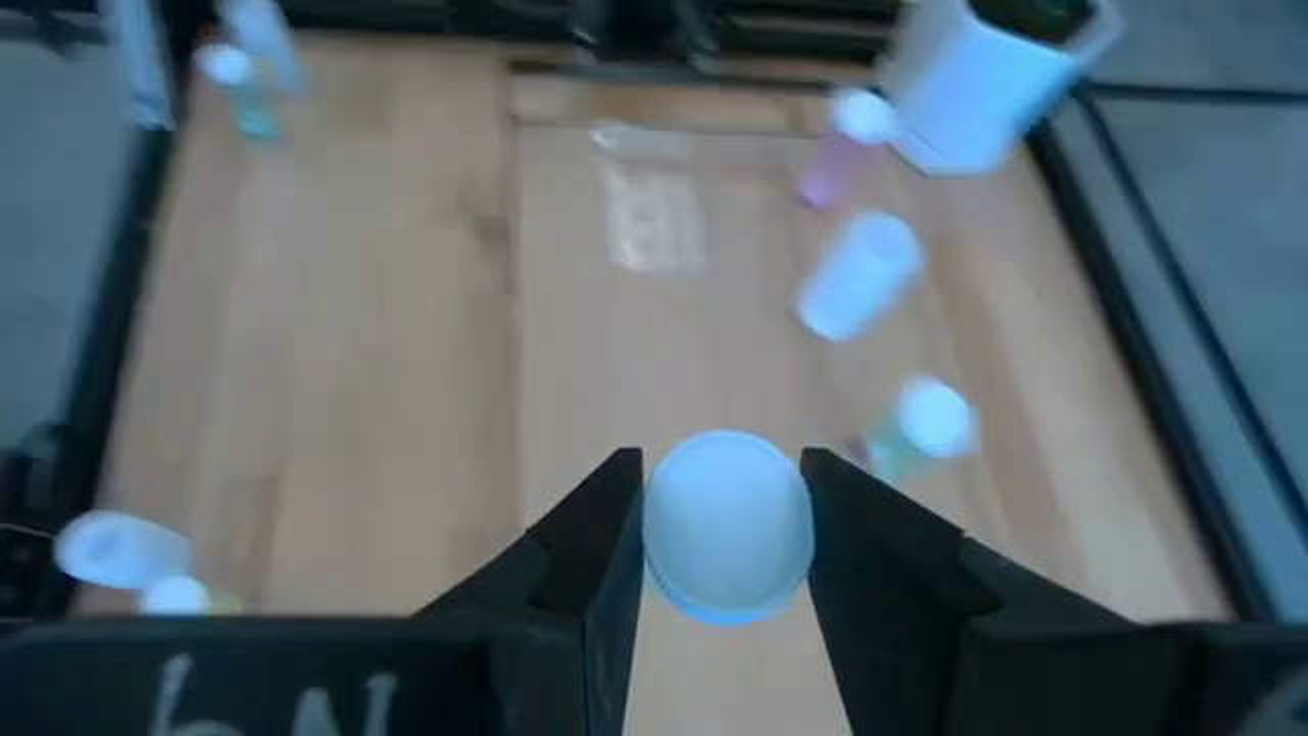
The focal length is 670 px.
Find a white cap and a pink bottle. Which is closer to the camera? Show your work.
White cap: at (932, 416), depth ~ 24.4 cm
Pink bottle: at (865, 129), depth ~ 30.2 cm
Compare the depths: 24.4 < 30.2
Closer to the camera: white cap
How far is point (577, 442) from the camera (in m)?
0.279
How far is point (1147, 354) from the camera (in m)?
0.518
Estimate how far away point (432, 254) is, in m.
0.470
